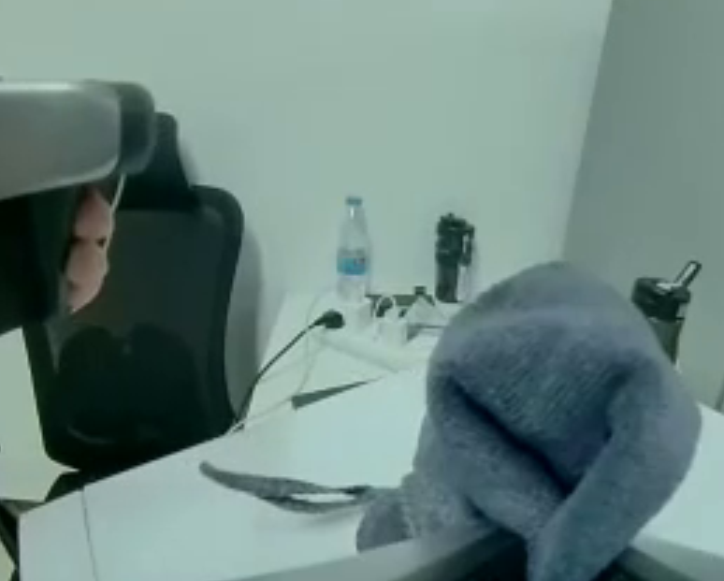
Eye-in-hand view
Work out how far pixel 472,413 is from the camera's viewpoint. Tell me briefly.
Around 9.5 cm.
What is the Euclidean distance between pixel 500,256 and pixel 548,360? Answer in a sentence.
They're about 96.1 cm apart.
Please give distance of pixel 329,220 from pixel 472,413. Tell me briefly.
Close to 90.8 cm.
What is the true 3D distance from pixel 526,167 to pixel 517,366? Tell me briefly.
roughly 94.3 cm
Tell which is farther away: pixel 517,366 or pixel 526,167. Tell me briefly.
Pixel 526,167, by depth.
Can you tell me whether pixel 500,256 or pixel 548,360 is closer to the camera? Answer in a sentence.
That would be pixel 548,360.
